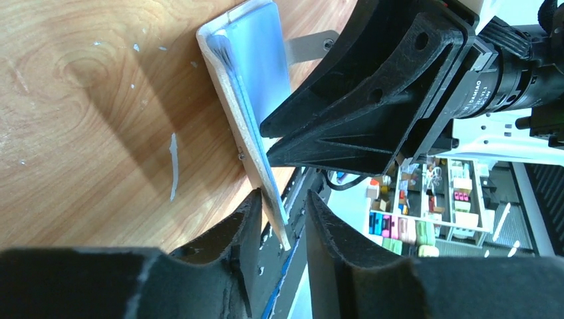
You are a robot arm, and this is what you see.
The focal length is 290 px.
Work out how far point column 550, row 50 is from the camera's viewpoint. No need to be exact.

~162mm

Work out how far point column 121, row 258 is from the camera's viewpoint. No need to be exact.

~34mm

Work out how far point column 73, row 84 is from the camera's viewpoint. No need to be exact.

~98mm

Work out how far point column 506, row 167 is from the camera's viewpoint. No need to be exact.

~4638mm

Work out how far point column 515, row 53 is from the camera's viewpoint. No need to be exact.

~163mm

Work out how far point column 510, row 50 is from the camera's viewpoint. No need to be exact.

~163mm

How far off is point column 550, row 50 from point column 121, row 258? No need to be exact.

~226mm

